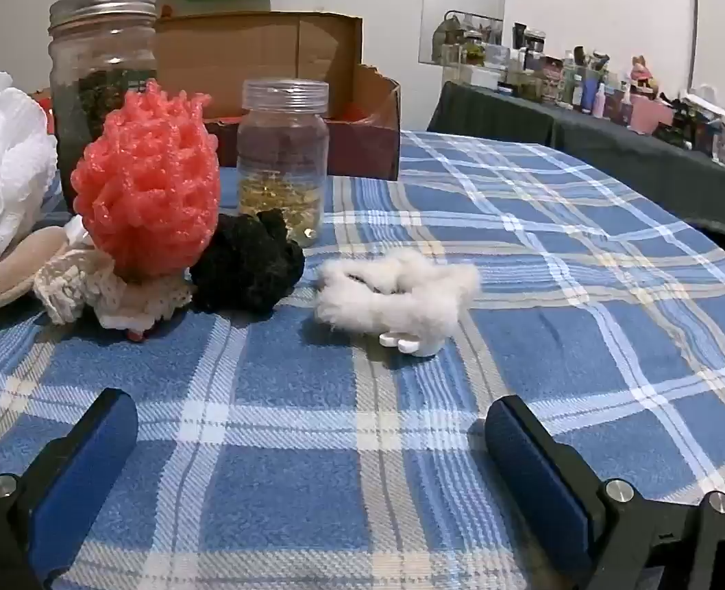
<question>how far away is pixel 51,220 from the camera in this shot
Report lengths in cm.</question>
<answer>Approx. 20.2 cm.</answer>
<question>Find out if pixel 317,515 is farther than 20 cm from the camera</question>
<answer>No.</answer>
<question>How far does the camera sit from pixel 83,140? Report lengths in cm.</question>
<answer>Approx. 15.6 cm.</answer>
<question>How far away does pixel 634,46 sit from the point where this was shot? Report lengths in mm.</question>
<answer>Approx. 1235 mm.</answer>
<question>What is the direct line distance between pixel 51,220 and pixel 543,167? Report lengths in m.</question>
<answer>Approx. 0.446 m.</answer>
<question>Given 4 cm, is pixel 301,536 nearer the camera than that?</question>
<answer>No.</answer>
